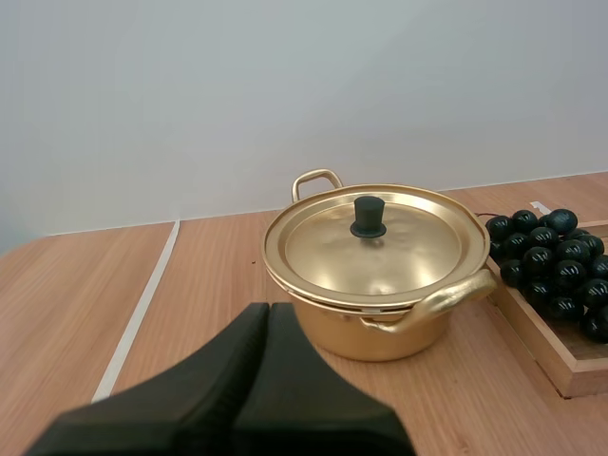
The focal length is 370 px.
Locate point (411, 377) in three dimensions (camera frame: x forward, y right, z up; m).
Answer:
(0.260, 0.071, -0.106)

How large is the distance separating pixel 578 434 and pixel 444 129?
1.131 ft

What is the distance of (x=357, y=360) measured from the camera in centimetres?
27.6

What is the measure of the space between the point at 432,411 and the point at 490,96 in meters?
0.371

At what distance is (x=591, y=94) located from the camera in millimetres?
450

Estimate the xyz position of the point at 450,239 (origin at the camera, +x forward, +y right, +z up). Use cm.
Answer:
(27.7, 10.5, -1.0)

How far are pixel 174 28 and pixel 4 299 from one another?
333mm

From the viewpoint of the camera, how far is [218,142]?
0.447 meters

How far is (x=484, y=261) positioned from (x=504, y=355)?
0.267 feet

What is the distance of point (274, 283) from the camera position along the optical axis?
0.366 meters

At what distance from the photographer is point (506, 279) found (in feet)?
0.951

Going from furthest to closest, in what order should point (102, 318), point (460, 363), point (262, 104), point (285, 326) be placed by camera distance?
1. point (262, 104)
2. point (102, 318)
3. point (460, 363)
4. point (285, 326)

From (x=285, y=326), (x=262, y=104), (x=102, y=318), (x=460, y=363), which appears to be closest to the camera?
(x=285, y=326)

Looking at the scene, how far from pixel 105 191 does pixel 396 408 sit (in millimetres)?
424

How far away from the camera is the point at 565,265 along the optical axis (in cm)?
25.6

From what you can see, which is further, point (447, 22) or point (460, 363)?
point (447, 22)

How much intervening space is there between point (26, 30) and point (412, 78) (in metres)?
0.409

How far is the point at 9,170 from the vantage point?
444 mm

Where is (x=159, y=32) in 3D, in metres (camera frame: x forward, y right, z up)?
(0.380, -0.158, 0.202)

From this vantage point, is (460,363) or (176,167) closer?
(460,363)

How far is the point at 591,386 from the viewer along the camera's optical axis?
23.1cm

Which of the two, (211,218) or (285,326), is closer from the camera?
(285,326)

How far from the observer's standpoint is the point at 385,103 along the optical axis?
0.437 m
